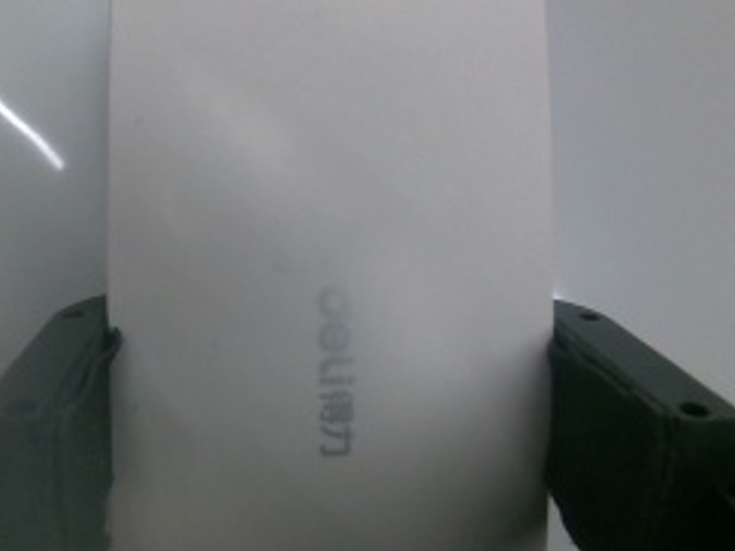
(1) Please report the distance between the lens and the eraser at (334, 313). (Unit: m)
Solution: The depth is 0.087 metres.
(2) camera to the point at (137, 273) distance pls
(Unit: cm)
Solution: It's about 8.4 centimetres away.
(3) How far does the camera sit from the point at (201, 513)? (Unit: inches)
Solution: Close to 3.3 inches.
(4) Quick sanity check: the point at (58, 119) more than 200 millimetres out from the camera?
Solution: nope
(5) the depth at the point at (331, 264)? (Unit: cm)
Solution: The camera is 8.7 centimetres from the point at (331, 264).
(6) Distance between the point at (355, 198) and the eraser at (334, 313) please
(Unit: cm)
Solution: Close to 1.5 centimetres.
